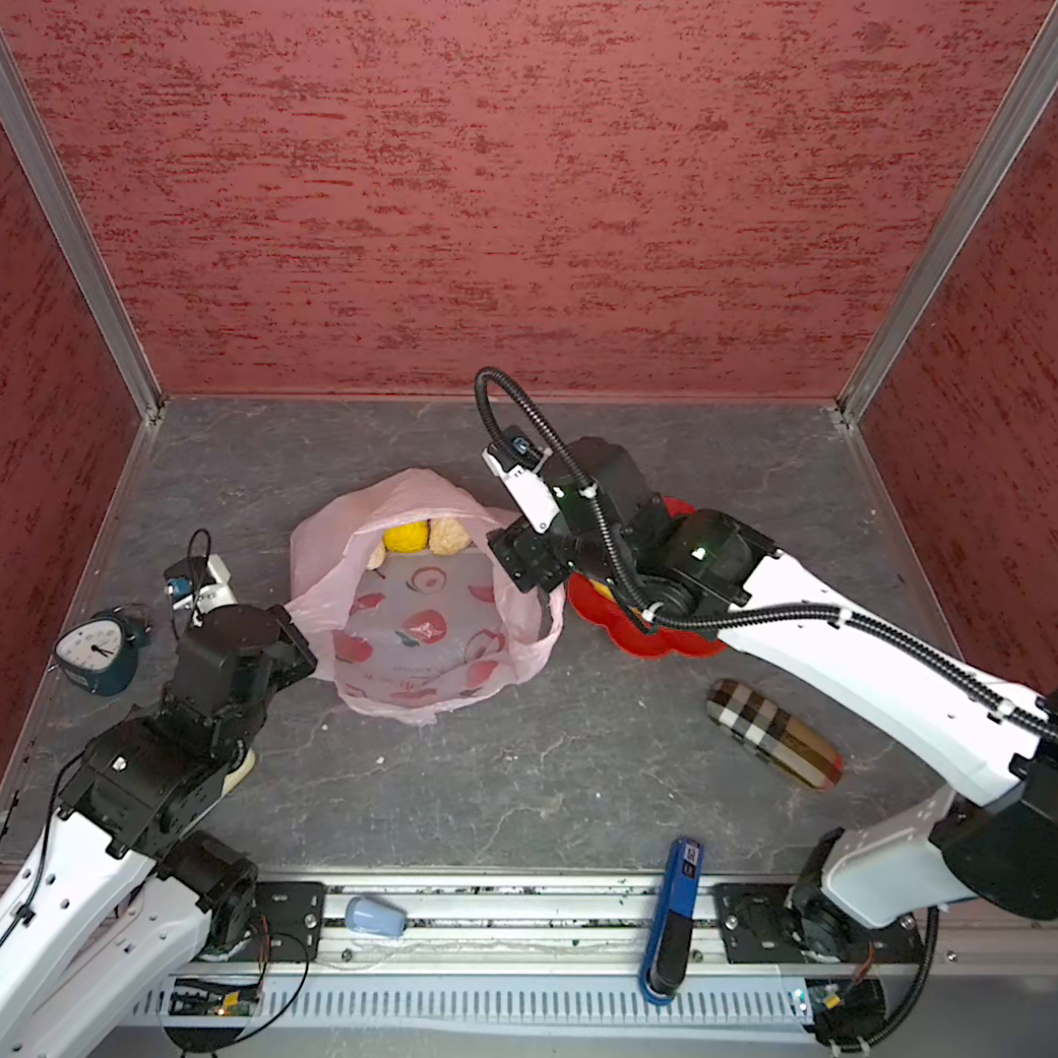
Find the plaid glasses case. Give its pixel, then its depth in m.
(800, 750), 0.842 m
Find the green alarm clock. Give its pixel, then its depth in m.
(99, 650), 0.899 m
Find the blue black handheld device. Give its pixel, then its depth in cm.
(687, 856), 76.7 cm
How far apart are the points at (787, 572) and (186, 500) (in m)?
0.882
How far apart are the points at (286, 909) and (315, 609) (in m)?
0.311
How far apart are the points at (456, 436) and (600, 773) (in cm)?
56.1
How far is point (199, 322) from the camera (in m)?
1.153
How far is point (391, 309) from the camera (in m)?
1.125
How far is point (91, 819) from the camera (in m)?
0.482
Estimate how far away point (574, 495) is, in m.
0.547
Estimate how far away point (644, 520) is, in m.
0.551
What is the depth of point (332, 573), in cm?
80.1
